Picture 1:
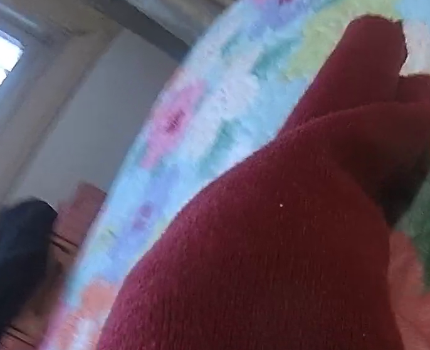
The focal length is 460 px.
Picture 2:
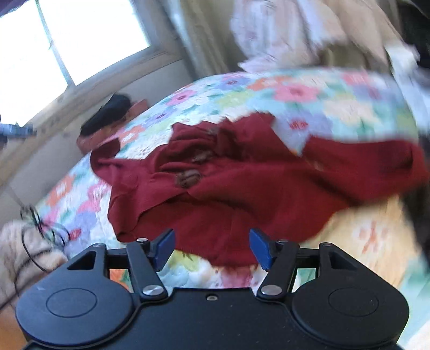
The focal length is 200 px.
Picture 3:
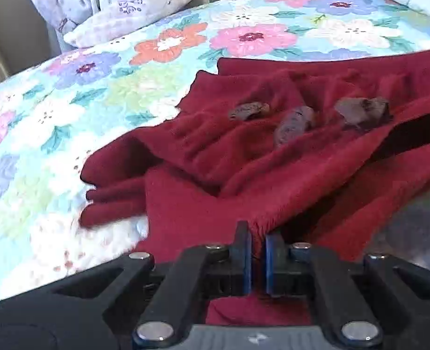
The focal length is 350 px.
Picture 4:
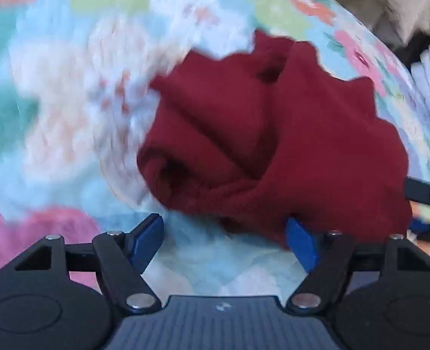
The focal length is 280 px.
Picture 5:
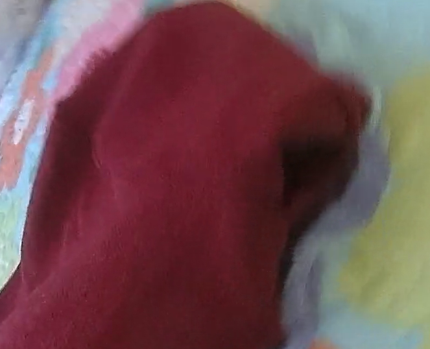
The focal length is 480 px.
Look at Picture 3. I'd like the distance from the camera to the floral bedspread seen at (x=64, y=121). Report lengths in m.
0.54 metres.
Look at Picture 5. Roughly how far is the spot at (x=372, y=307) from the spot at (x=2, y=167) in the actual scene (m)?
0.49 metres.
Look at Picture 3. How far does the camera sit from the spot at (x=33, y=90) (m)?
0.69 metres.
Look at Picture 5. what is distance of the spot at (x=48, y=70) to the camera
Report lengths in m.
0.49 metres.
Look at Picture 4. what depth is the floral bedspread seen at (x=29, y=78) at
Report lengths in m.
0.16 metres.
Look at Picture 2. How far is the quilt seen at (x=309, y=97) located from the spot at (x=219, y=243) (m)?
0.47 metres.
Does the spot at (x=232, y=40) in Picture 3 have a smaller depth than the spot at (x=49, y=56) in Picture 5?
No.
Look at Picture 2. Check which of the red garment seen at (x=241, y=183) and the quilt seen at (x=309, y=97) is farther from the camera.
The quilt.
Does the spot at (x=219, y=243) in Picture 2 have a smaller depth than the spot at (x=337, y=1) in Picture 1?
Yes.
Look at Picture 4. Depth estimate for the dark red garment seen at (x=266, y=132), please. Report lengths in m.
0.17 metres.
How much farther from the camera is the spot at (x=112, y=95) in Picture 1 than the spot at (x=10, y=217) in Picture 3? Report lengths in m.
0.85 metres.
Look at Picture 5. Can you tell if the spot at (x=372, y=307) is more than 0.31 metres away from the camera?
No.
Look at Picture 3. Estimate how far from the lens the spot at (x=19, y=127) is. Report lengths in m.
0.58 metres.
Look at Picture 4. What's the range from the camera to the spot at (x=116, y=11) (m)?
0.23 metres.
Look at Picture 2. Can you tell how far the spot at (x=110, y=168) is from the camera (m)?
0.53 metres.
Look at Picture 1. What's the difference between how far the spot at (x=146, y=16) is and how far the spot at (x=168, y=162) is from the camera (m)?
0.69 metres.
